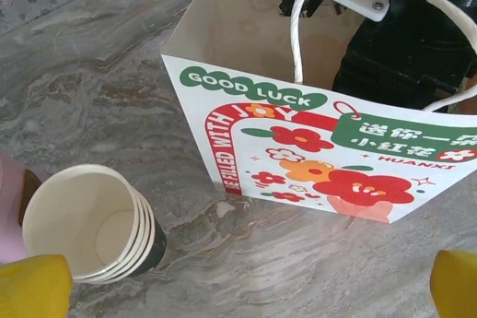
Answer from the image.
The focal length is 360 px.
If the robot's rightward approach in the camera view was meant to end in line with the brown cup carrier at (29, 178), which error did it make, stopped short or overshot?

Overshot.

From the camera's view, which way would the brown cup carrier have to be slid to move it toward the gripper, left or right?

Right.

